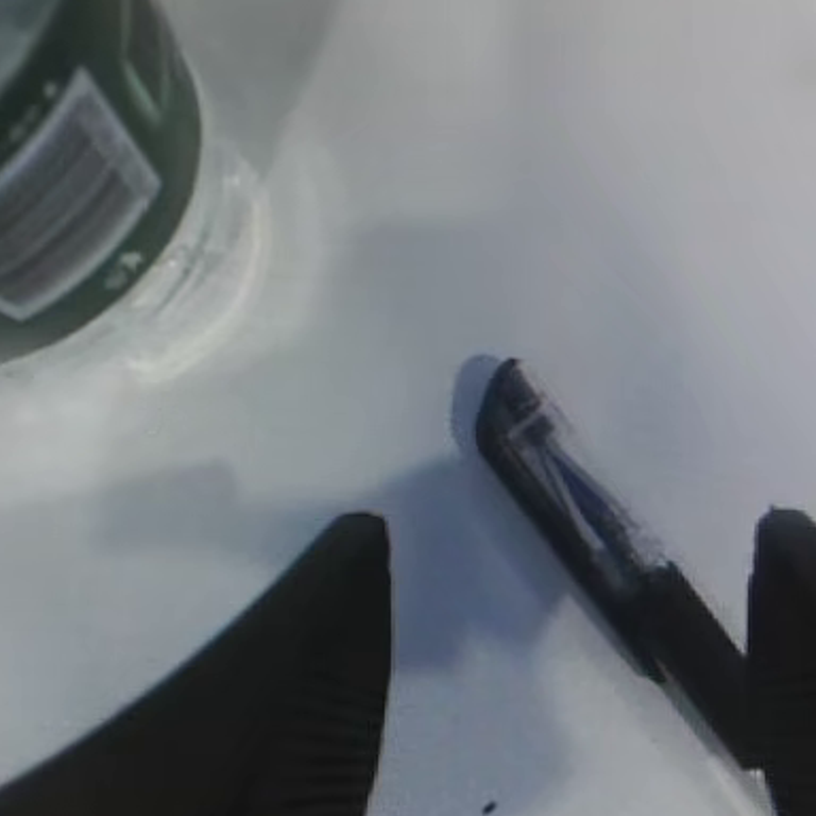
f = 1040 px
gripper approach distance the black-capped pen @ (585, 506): 3.4 cm
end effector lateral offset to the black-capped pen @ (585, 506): 0.2 cm right
